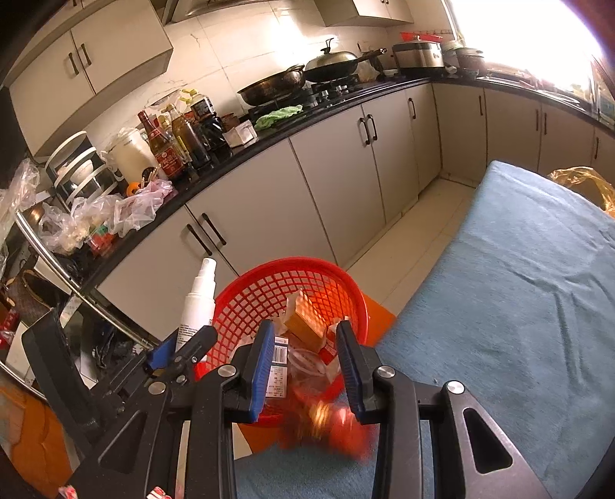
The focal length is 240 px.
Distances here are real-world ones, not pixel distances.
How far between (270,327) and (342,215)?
94.0 centimetres

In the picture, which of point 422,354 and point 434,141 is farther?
point 434,141

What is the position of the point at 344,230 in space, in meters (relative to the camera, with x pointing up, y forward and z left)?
(0.156, 1.056, -0.192)

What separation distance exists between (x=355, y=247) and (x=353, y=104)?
68.5cm

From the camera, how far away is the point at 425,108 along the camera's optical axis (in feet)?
3.39

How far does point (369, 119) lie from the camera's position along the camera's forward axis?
85.0cm

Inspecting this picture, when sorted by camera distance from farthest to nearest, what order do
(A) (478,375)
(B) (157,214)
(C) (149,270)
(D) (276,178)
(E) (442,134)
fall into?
(E) (442,134)
(D) (276,178)
(C) (149,270)
(B) (157,214)
(A) (478,375)

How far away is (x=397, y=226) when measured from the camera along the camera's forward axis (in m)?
1.29

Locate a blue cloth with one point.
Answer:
(519,307)

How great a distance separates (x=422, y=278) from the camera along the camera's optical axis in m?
1.01

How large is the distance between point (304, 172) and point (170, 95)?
30.77 inches

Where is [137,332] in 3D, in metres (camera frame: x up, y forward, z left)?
(-0.243, 0.669, 0.595)

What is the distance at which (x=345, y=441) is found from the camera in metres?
0.13

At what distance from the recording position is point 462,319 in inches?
6.89

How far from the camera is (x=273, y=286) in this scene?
1.077ft

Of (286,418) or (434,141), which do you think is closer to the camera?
(286,418)

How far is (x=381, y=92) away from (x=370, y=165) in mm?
373

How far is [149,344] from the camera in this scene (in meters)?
0.70
